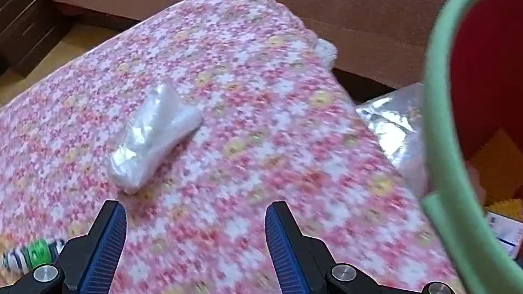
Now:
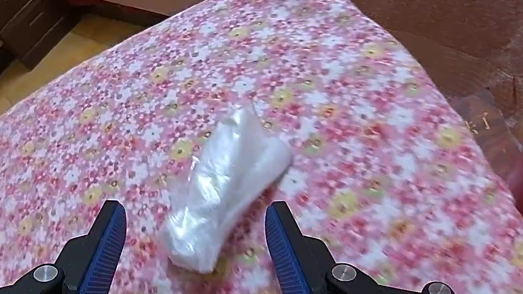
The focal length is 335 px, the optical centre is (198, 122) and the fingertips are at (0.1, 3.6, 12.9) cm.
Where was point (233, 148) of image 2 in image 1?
[155, 108]
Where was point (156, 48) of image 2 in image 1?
[122, 50]
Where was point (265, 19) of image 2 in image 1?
[201, 24]
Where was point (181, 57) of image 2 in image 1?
[138, 56]
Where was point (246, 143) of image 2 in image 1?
[164, 107]
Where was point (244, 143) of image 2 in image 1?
[163, 107]
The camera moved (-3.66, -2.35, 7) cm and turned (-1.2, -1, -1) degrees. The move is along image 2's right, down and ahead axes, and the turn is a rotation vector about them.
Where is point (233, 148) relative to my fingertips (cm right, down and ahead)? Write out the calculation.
Match in image 1: (155, 108)
Lens distortion: small
With the camera's turn undone = (155, 108) rotated by (1.2, 1, 1) degrees = (161, 100)
Parallax in x = 161 - 233 = -72 px
Pixels from centre = 161 - 198 = -37 px
Depth = (focal length · move right - pixels from centre · move ahead) / parallax = (335 · (-3.66) - (-37) · 7) / (-72) = (-1226.1 - (-259)) / (-72) = -967.1 / (-72) = 13.4 cm
Right of the camera = (x - centre x) · depth / focal length = (233 - 198) · 13.4 / 335 = 1.4 cm
Down from the camera = (y - centre y) · depth / focal length = (148 - 122) · 13.4 / 335 = 1.0 cm
From the fingertips = (right, down, depth) - fingertips = (1.4, 1.0, 13.4) - (0.1, 3.6, 12.9) = (1.3, -2.6, 0.5) cm
Between the fingers? no
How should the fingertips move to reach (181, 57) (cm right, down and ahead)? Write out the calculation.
Match in image 1: (138, 56)
Lens distortion: small
With the camera's turn undone = (138, 56) rotated by (1.2, 1, 1) degrees = (145, 48)
Parallax in x = 145 - 181 = -36 px
Pixels from centre = 145 - 198 = -53 px
Depth = (focal length · move right - pixels from centre · move ahead) / parallax = (335 · (-3.66) - (-53) · 7) / (-36) = (-1226.1 - (-371)) / (-36) = -855.1 / (-36) = 23.8 cm
Right of the camera = (x - centre x) · depth / focal length = (181 - 198) · 23.8 / 335 = -1.2 cm
Down from the camera = (y - centre y) · depth / focal length = (57 - 122) · 23.8 / 335 = -4.6 cm
From the fingertips = (right, down, depth) - fingertips = (-1.2, -4.6, 23.8) - (0.1, 3.6, 12.9) = (-1.3, -8.2, 10.9) cm
Between the fingers? no
